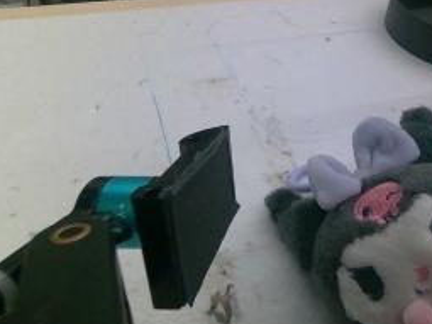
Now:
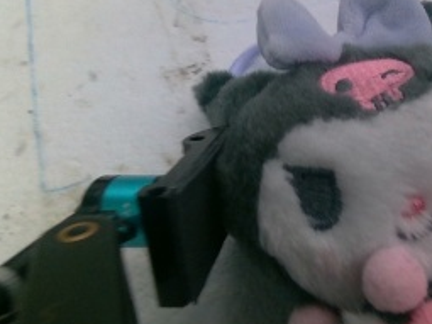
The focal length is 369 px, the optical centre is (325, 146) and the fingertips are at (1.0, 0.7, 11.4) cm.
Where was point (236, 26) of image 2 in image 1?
[311, 144]
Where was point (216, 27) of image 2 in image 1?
[297, 145]
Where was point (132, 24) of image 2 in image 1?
[238, 142]
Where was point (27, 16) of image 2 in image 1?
[163, 134]
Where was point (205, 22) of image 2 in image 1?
[289, 141]
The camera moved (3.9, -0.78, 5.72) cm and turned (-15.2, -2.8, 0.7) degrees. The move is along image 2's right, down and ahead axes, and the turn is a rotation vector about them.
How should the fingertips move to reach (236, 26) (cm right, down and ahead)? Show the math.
Same point in image 1: (311, 144)
Lens distortion: small
With the camera's turn undone = (311, 144) rotated by (15.2, 2.8, -0.7) degrees = (328, 44)
Parallax in x = 328 - 236 = 92 px
Pixels from centre = 328 - 325 = 3 px
Depth = (focal length * move right - pixels from centre * move ahead) / parallax = (369 * 3.9 - 3 * 5.72) / 92 = (1439.1 - 17.16) / 92 = 1421.94 / 92 = 15.5 cm
Right of the camera = (x - centre x) * depth / focal length = (236 - 325) * 15.5 / 369 = -3.7 cm
Down from the camera = (y - centre y) * depth / focal length = (26 - 146) * 15.5 / 369 = -5.0 cm
From the fingertips = (right, down, depth) - fingertips = (-3.7, -5.0, 15.5) - (1.0, 0.7, 11.4) = (-4.7, -5.7, 4.1) cm
If I closed now, would that point be between the fingertips? no
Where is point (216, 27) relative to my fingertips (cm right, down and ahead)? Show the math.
Same point in image 1: (297, 145)
Lens distortion: small
With the camera's turn undone = (297, 145) rotated by (15.2, 2.8, -0.7) degrees = (314, 45)
Parallax in x = 314 - 216 = 98 px
Pixels from centre = 314 - 325 = -11 px
Depth = (focal length * move right - pixels from centre * move ahead) / parallax = (369 * 3.9 - (-11) * 5.72) / 98 = (1439.1 - (-62.92)) / 98 = 1502.02 / 98 = 15.3 cm
Right of the camera = (x - centre x) * depth / focal length = (216 - 325) * 15.3 / 369 = -4.5 cm
Down from the camera = (y - centre y) * depth / focal length = (27 - 146) * 15.3 / 369 = -4.9 cm
From the fingertips = (right, down, depth) - fingertips = (-4.5, -4.9, 15.3) - (1.0, 0.7, 11.4) = (-5.5, -5.6, 3.9) cm
If I closed now, would that point be between the fingertips? no
